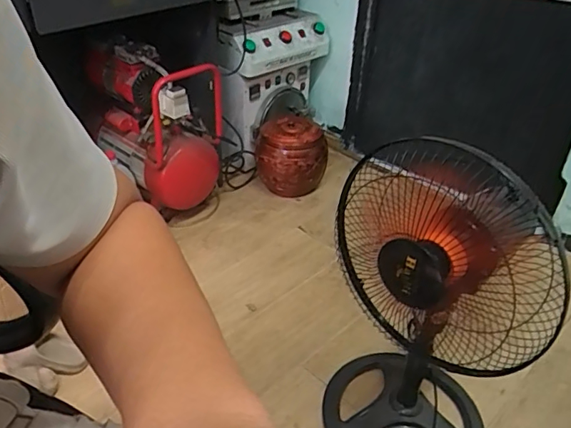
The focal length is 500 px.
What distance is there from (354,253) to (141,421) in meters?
0.71

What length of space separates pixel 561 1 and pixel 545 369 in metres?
0.91

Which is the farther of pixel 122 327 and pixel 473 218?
pixel 473 218

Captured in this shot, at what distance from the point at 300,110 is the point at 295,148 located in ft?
1.08

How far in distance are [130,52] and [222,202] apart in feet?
1.84

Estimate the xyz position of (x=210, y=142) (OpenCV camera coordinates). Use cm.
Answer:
(-23.3, -22.3, 156.0)

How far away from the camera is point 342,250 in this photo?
0.85 meters

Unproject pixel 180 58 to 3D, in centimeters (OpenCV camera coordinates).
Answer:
(-32.0, -47.6, 152.6)

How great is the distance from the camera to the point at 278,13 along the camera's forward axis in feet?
5.87

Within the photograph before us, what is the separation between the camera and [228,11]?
5.340ft

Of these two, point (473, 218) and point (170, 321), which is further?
point (473, 218)

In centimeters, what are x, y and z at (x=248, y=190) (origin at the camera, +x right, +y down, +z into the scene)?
(-13.4, -8.7, 181.5)

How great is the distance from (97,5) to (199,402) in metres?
1.36

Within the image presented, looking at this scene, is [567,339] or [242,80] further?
[242,80]

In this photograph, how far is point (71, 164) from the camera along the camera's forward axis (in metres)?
0.28

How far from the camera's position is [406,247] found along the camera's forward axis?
2.307ft

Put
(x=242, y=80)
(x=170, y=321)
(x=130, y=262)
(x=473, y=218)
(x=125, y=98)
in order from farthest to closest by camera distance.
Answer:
(x=242, y=80) → (x=125, y=98) → (x=473, y=218) → (x=130, y=262) → (x=170, y=321)

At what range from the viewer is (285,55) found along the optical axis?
5.671ft

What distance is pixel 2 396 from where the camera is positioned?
0.39 meters

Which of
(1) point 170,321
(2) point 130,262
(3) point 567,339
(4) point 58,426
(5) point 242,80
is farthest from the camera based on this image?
(5) point 242,80

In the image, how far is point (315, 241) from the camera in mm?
1573

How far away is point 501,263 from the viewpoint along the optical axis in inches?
27.87

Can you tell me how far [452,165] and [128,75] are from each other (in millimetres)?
1108
